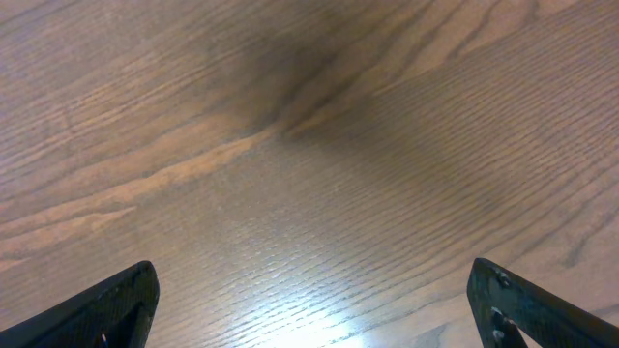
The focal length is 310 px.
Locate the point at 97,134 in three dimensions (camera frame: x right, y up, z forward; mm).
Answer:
(-181, 33, 268)

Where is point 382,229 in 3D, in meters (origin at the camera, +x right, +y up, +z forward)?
(0.059, -0.044, 0.244)

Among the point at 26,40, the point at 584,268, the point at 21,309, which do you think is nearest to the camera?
the point at 584,268

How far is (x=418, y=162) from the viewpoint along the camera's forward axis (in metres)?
0.25

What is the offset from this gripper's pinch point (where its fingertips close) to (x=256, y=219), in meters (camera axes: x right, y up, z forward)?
(-0.040, -0.003, 0.157)

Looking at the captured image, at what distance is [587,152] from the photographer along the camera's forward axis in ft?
0.78

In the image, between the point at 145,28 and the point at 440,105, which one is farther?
the point at 145,28

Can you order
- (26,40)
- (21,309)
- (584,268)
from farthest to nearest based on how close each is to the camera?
1. (26,40)
2. (21,309)
3. (584,268)

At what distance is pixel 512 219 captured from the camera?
0.781 ft

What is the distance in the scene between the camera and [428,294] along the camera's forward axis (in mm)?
238

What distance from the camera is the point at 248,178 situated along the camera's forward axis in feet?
0.84

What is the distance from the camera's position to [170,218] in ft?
0.84

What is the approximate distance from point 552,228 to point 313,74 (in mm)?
220

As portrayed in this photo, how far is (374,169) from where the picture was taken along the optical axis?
0.816ft

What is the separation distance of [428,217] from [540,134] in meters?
0.11

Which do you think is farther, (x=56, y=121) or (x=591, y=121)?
(x=56, y=121)

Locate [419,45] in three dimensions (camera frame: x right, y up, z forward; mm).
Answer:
(92, 104, 255)

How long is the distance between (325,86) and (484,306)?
8.07 inches

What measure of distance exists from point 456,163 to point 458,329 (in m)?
0.12

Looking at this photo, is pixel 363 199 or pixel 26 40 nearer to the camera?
pixel 363 199

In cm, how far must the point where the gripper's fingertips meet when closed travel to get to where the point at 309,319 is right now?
16.7

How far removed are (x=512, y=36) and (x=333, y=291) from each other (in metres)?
0.25

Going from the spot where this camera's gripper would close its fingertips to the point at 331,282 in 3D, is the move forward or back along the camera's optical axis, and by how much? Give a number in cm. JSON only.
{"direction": "forward", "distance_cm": 14.9}

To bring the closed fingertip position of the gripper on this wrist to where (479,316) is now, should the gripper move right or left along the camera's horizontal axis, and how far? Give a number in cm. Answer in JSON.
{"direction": "right", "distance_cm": 5.0}

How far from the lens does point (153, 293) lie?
94 mm

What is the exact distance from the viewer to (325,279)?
244 mm

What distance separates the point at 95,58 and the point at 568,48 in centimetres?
39.6
